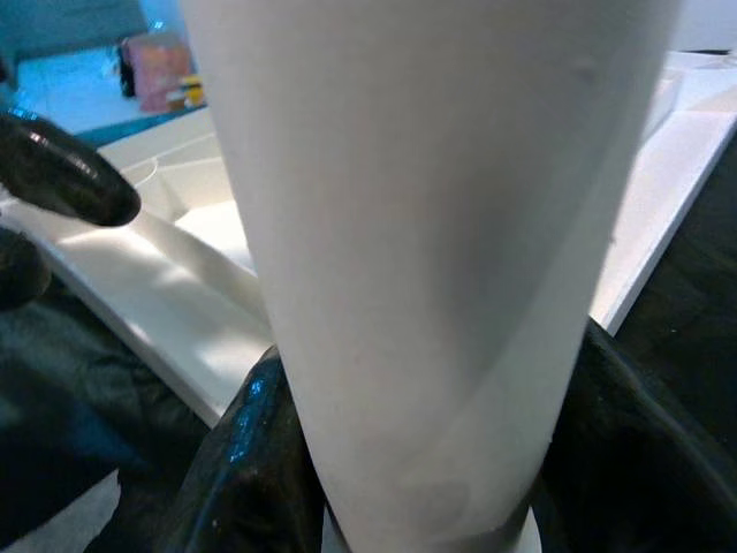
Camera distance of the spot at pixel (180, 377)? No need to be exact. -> 16 centimeters
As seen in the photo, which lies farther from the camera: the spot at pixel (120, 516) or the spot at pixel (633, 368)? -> The spot at pixel (120, 516)
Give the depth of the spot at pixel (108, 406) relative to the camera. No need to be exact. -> 17 centimeters
